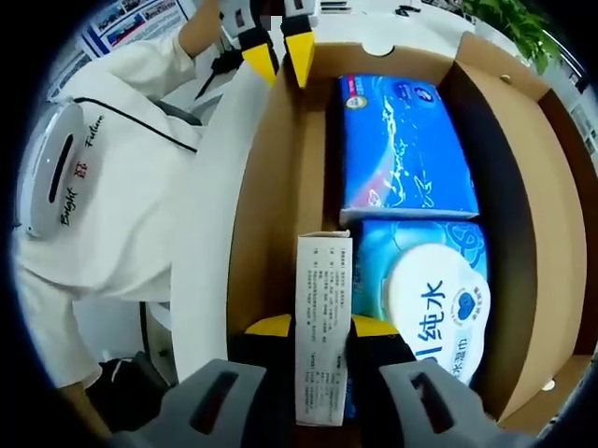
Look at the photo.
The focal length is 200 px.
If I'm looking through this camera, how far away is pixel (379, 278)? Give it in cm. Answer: 9.8 centimetres
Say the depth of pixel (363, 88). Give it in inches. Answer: 5.1 inches
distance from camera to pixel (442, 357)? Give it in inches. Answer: 2.9 inches
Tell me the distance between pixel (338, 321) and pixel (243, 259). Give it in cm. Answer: 5.4 centimetres
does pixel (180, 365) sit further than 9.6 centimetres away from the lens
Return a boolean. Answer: true
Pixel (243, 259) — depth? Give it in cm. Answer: 8.8 centimetres
